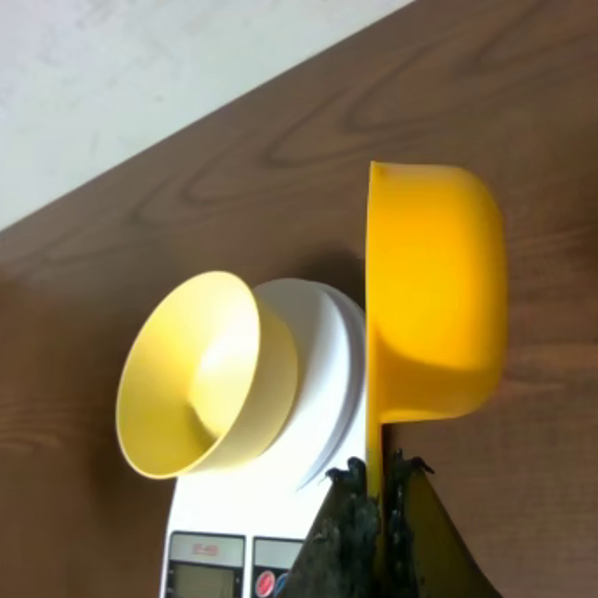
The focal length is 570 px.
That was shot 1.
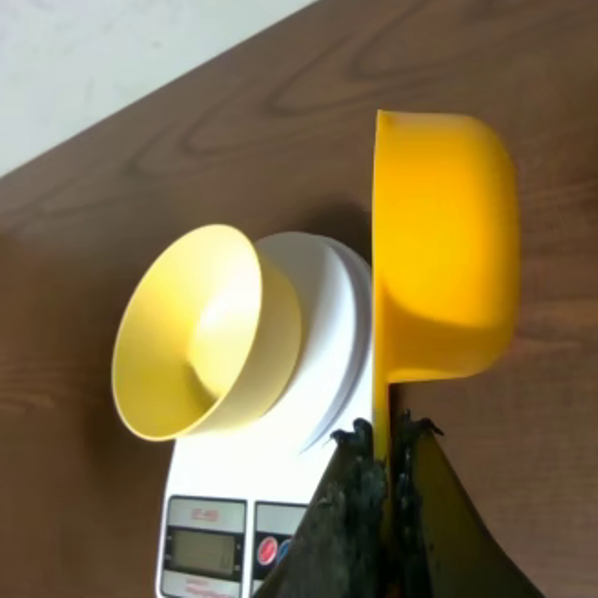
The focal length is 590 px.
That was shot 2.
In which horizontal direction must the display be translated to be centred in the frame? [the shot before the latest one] right
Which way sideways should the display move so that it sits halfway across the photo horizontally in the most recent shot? right
